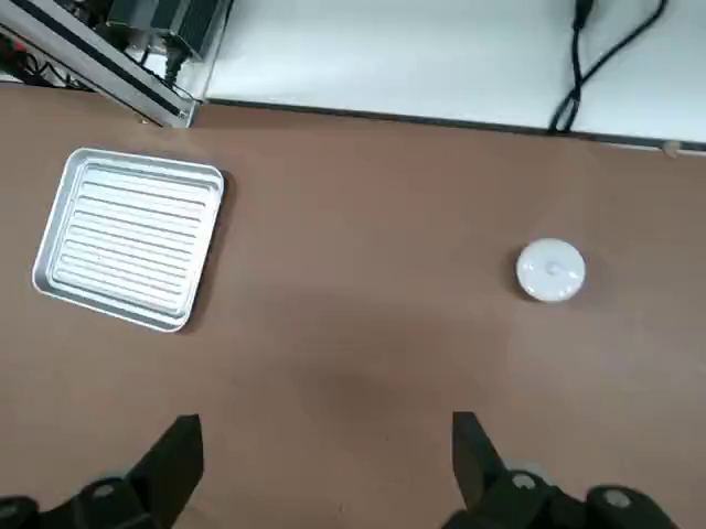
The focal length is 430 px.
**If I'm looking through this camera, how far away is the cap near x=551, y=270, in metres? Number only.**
0.342

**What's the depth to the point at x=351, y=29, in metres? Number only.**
0.483

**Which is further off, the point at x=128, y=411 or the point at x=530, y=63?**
point at x=128, y=411

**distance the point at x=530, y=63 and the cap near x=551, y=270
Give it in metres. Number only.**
0.216

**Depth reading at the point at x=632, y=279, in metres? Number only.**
0.361

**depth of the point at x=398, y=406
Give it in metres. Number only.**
0.404

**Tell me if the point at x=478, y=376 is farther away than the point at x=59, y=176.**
no

